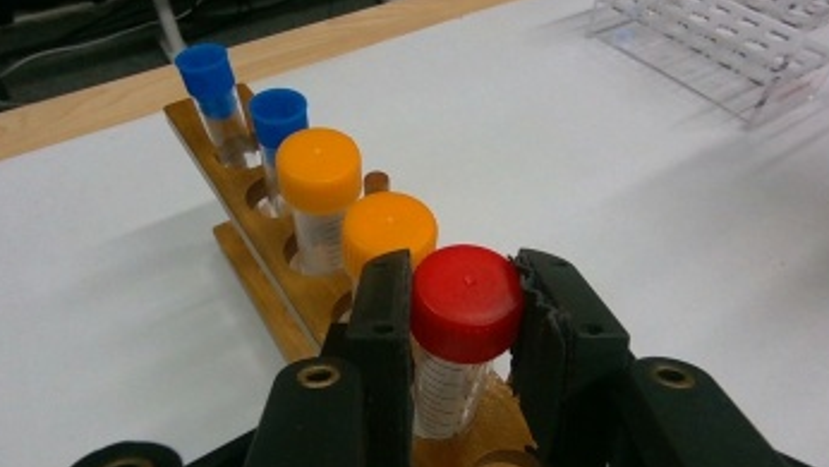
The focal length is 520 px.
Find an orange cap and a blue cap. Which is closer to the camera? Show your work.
Orange cap: at (317, 152), depth ~ 12.9 cm
Blue cap: at (279, 106), depth ~ 15.0 cm
Comparison: 12.9 < 15.0
Closer: orange cap
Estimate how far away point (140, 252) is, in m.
0.274
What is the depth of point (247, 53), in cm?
44.3
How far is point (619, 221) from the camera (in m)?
0.293
